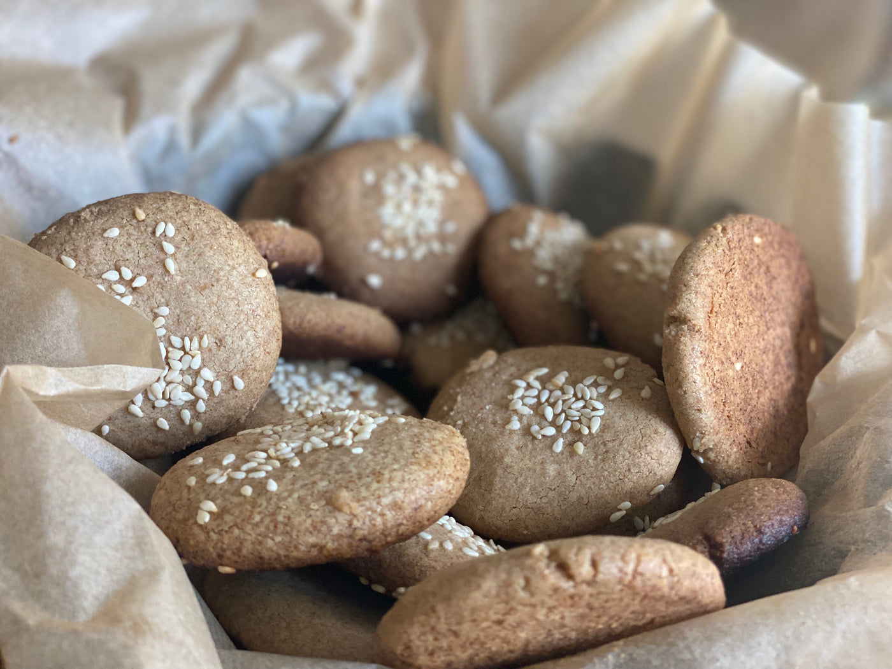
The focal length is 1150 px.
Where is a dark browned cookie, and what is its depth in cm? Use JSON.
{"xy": [180, 309], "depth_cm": 21.8}
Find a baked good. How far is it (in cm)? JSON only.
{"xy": [311, 490], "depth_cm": 19.1}
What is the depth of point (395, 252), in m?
0.279
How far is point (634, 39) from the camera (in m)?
0.289
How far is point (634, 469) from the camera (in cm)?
21.8
